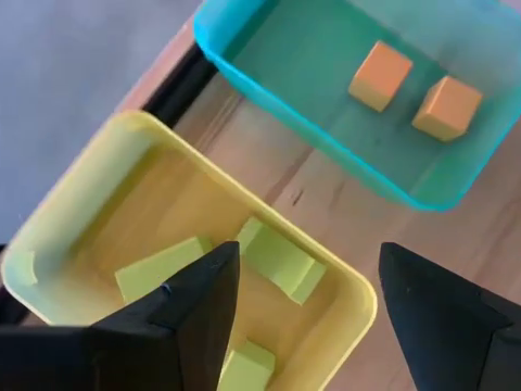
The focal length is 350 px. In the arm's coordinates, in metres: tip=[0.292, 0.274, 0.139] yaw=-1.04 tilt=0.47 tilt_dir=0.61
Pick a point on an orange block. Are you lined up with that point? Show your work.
Orange block: at (385, 66)
Where the gripper would land: (308, 250)
Gap right in the image: about 0.055 m
Gap up in the image: about 0.121 m
Image right, in the arm's axes = (cos(yaw), sin(yaw)) = (cos(-1.04), sin(-1.04)) = (0.506, -0.862)
Image up, in the arm's axes = (-sin(yaw), cos(yaw)) = (0.862, 0.506)
Move = gap right * image right + gap up * image up = 0.055 * (0.506, -0.862) + 0.121 * (0.862, 0.506) = (0.132, 0.014) m
New position = tip + move = (0.292, 0.274) + (0.132, 0.014) = (0.424, 0.288) m
Distance to move = sqrt(0.132^2 + 0.014^2) = 0.133 m
Lined up (within 0.02 m)? 0.133 >= 0.02, so no
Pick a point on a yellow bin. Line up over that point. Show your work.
Yellow bin: at (142, 196)
Where the gripper would land: (308, 250)
Gap right in the image: about -0.120 m
Gap up in the image: about 0.039 m
Image right, in the arm's axes = (cos(yaw), sin(yaw)) = (cos(-1.04), sin(-1.04)) = (0.506, -0.862)
Image up, in the arm's axes = (-sin(yaw), cos(yaw)) = (0.862, 0.506)
Move = gap right * image right + gap up * image up = -0.120 * (0.506, -0.862) + 0.039 * (0.862, 0.506) = (-0.027, 0.123) m
New position = tip + move = (0.292, 0.274) + (-0.027, 0.123) = (0.265, 0.397) m
Distance to move = sqrt((-0.027)^2 + 0.123^2) = 0.126 m
Lined up before the move (within 0.02 m)? 0.126 >= 0.02, so no
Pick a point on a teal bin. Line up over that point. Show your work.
Teal bin: at (287, 47)
Where the gripper would land: (308, 250)
Gap right in the image: about -0.013 m
Gap up in the image: about 0.152 m
Image right, in the arm's axes = (cos(yaw), sin(yaw)) = (cos(-1.04), sin(-1.04)) = (0.506, -0.862)
Image up, in the arm's axes = (-sin(yaw), cos(yaw)) = (0.862, 0.506)
Move = gap right * image right + gap up * image up = -0.013 * (0.506, -0.862) + 0.152 * (0.862, 0.506) = (0.124, 0.088) m
New position = tip + move = (0.292, 0.274) + (0.124, 0.088) = (0.416, 0.362) m
Distance to move = sqrt(0.124^2 + 0.088^2) = 0.152 m
Lined up before the move (within 0.02 m)? 0.152 >= 0.02, so no
